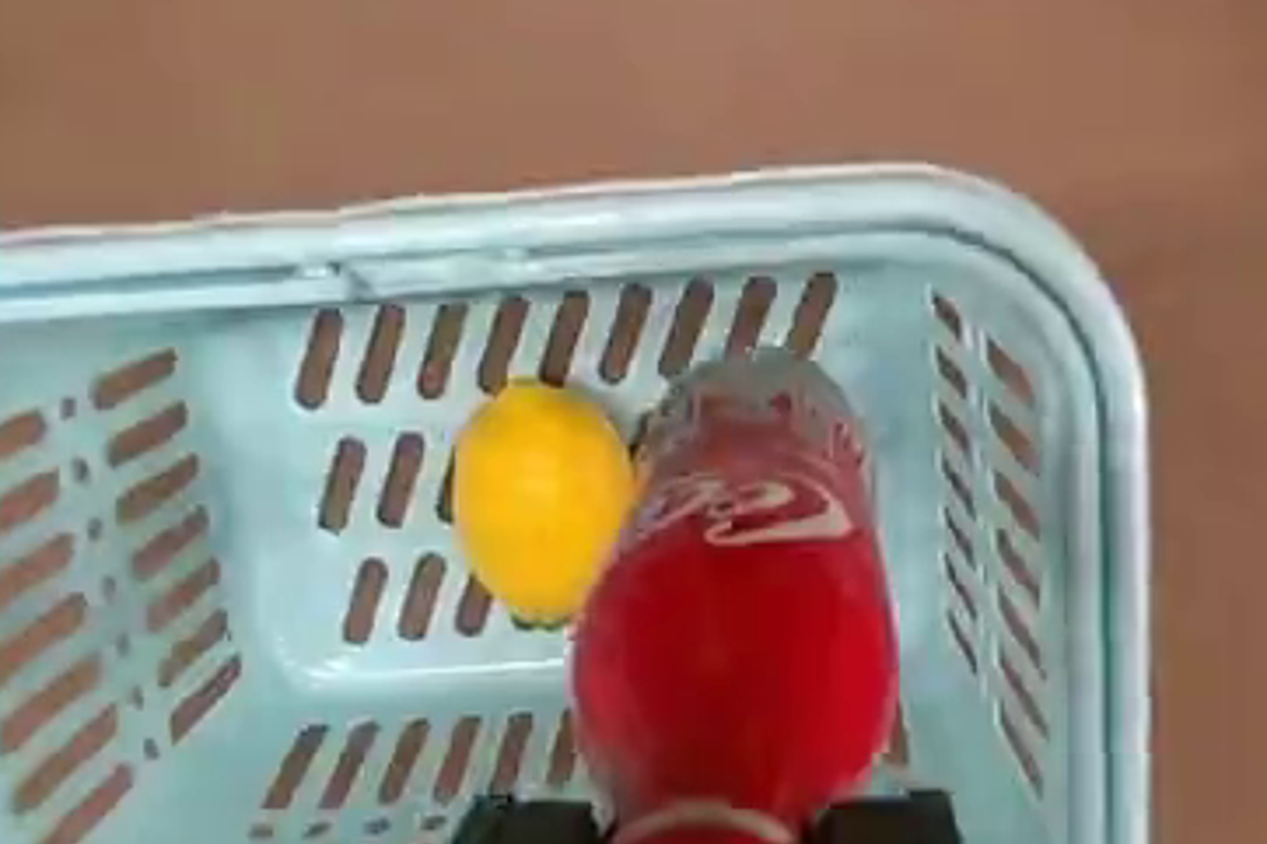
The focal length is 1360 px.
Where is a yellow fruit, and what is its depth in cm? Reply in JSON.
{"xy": [544, 467], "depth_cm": 43.9}
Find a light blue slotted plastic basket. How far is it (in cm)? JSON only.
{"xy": [169, 688], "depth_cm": 44.5}
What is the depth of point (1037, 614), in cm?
36.4
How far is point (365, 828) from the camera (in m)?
0.44
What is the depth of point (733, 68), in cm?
45.8
